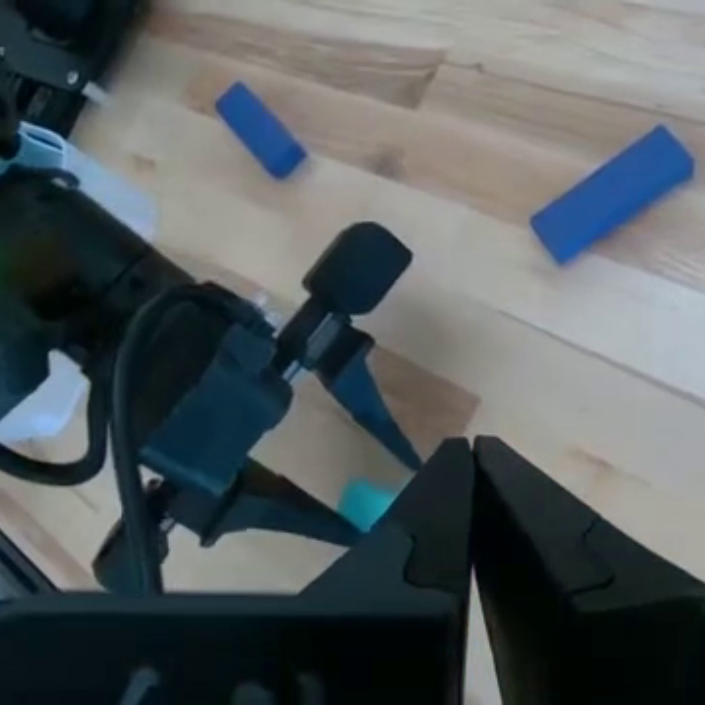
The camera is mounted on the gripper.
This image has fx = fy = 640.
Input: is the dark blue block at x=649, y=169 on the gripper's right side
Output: yes
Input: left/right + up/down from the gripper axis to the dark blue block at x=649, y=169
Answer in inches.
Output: right by 3.9 in / up by 1.3 in
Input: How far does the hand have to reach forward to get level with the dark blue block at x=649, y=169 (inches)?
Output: ~8.3 in
